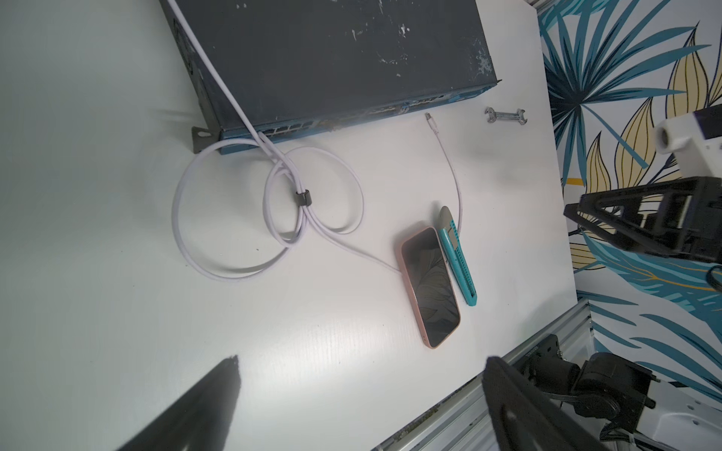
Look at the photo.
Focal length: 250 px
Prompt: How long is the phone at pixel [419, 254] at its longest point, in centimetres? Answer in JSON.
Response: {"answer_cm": 14.6}

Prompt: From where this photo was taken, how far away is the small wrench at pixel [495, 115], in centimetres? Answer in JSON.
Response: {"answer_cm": 48.9}

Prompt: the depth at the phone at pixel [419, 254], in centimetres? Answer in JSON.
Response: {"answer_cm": 34.4}

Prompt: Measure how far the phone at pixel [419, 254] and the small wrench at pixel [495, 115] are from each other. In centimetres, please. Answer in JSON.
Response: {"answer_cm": 33.1}

